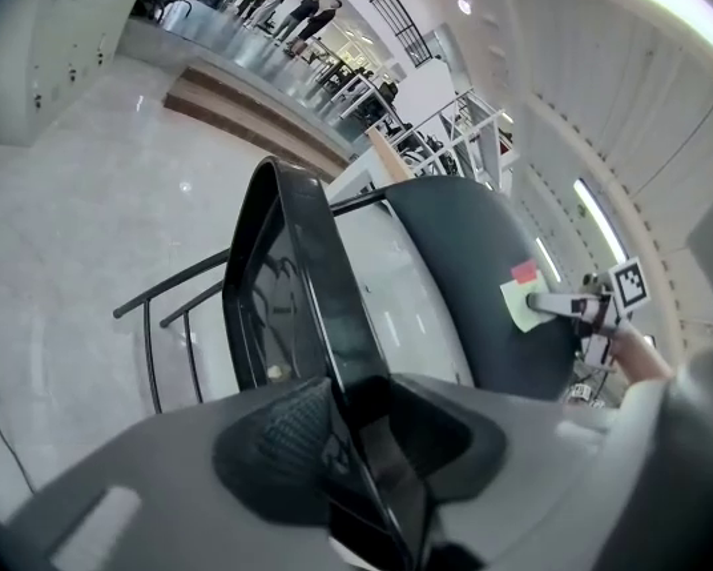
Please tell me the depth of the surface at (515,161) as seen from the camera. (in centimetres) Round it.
303 centimetres
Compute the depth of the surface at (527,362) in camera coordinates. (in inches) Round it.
9 inches
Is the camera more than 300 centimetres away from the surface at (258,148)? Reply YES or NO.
NO
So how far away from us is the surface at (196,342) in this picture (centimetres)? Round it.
57 centimetres
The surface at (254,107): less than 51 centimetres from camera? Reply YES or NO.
NO
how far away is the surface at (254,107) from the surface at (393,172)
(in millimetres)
1644 millimetres
